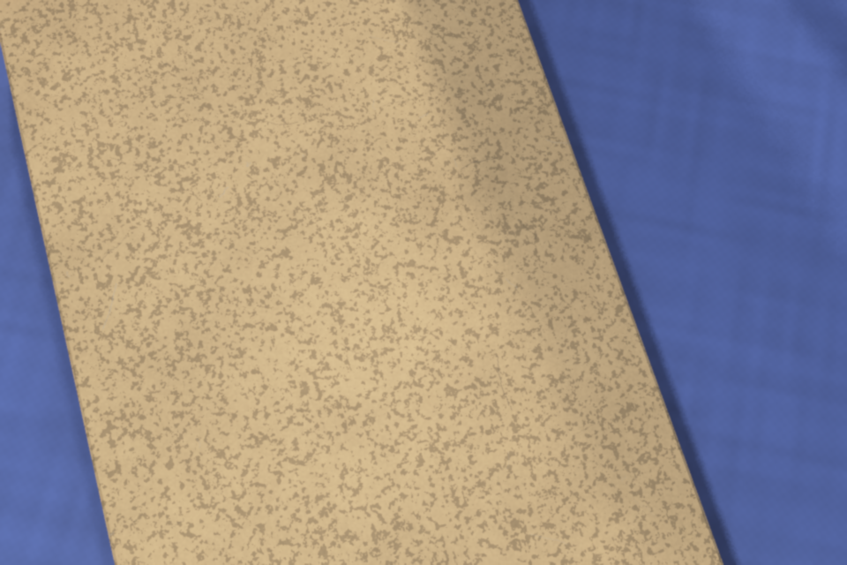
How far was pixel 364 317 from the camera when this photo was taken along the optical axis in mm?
253

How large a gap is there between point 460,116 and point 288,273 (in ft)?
0.19

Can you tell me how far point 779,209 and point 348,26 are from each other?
124 millimetres

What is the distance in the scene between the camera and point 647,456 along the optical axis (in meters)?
0.25

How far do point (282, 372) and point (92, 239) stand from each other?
56 mm

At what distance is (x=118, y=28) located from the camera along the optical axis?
271 mm

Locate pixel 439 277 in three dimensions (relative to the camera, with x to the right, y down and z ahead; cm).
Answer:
(0.4, -0.1, 25.6)

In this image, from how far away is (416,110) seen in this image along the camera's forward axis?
0.879 feet

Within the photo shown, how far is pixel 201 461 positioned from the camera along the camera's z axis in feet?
0.79

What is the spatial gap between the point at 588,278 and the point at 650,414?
0.116 ft

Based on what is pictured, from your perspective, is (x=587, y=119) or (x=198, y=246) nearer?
(x=198, y=246)

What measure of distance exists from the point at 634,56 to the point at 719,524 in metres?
0.13

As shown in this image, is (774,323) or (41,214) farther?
(774,323)

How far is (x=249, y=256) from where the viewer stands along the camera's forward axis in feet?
0.84

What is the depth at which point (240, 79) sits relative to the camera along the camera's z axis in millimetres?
268

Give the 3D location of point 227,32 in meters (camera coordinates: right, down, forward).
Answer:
(-0.050, -0.063, 0.272)

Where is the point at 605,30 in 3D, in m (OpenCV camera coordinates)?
(0.051, -0.071, 0.302)

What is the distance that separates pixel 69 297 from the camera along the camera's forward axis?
9.88 inches

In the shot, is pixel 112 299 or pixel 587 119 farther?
pixel 587 119

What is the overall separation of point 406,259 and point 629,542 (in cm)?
8.3

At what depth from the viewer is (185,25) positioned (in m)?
0.27
